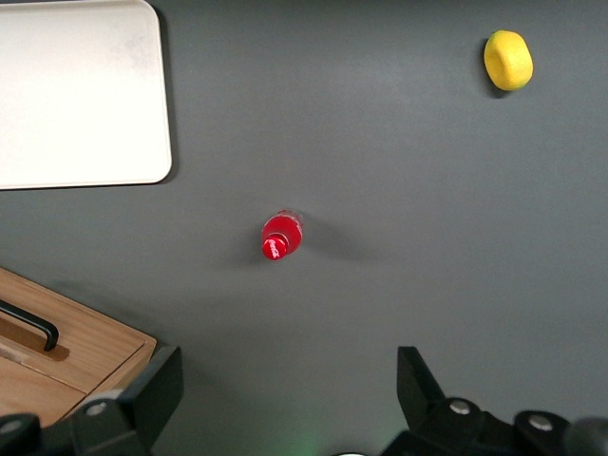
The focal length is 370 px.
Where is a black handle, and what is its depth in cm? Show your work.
Location: (29, 322)
Opposite edges: (11, 304), (56, 344)
Span in pixels = √((56 - 11)² + (344 - 304)²) = 60 px
Physical span ≈ 8.5 cm
Depth = focal length · physical span / span in pixels = 370 · 8.5 / 60 = 52.4 cm
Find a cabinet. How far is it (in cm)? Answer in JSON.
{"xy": [85, 347], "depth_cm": 53.2}
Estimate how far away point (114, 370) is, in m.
0.520
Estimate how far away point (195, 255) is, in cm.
60.3
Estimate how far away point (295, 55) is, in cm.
55.1
